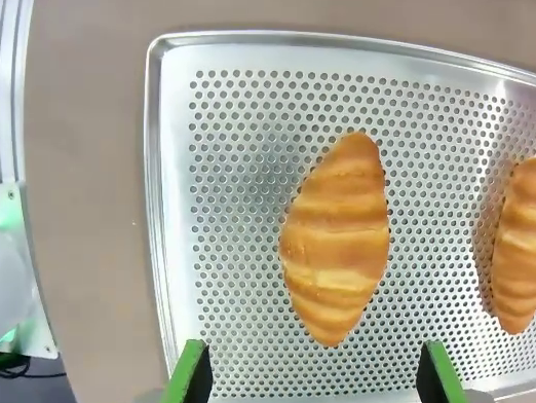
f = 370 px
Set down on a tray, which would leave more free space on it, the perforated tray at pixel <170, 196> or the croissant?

the croissant

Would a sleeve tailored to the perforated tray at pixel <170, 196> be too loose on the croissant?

yes

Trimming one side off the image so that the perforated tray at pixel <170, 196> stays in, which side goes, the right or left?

right

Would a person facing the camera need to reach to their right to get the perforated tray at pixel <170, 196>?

yes

